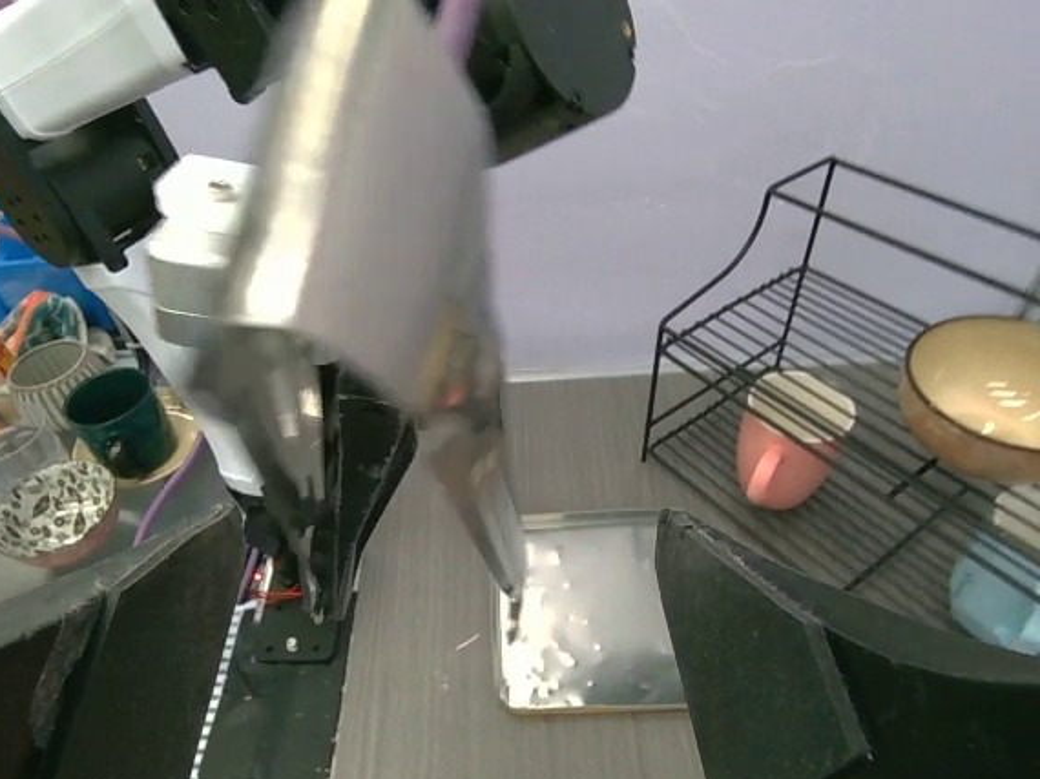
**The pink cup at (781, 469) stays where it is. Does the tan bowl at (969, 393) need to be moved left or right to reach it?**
left

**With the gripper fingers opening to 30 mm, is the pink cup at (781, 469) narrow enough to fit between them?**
no

